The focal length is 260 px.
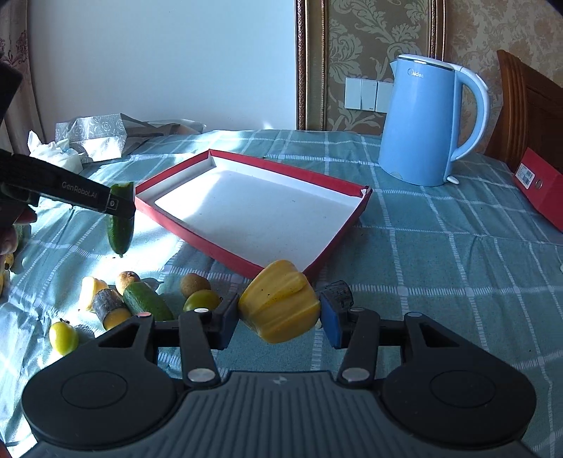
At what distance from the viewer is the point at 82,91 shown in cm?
73.0

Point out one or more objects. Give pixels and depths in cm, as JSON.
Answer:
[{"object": "yellow tomato", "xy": [63, 338], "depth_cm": 18.0}, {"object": "green tomato", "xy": [201, 299], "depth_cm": 22.2}, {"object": "whole cucumber", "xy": [148, 305], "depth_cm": 21.6}]

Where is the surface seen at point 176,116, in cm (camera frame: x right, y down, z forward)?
(-34.1, -39.1, 77.3)

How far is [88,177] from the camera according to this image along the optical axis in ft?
1.70

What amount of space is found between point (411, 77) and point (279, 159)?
29.5 cm

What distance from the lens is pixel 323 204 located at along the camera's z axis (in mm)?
369

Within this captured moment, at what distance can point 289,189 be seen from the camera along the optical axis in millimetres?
406

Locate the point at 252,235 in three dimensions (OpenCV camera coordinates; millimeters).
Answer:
(-32, 2, 326)

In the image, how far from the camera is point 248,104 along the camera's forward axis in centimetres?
71.4

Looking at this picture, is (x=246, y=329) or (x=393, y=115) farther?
(x=393, y=115)

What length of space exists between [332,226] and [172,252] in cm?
20.5

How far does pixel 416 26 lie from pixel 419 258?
63.7 centimetres

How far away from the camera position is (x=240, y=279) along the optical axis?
0.28 metres

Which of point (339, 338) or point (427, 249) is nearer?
point (339, 338)

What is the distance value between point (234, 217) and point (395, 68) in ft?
1.30

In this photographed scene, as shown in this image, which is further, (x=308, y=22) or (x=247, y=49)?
(x=247, y=49)

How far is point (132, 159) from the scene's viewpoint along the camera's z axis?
560 mm

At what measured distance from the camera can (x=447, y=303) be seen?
23.6cm
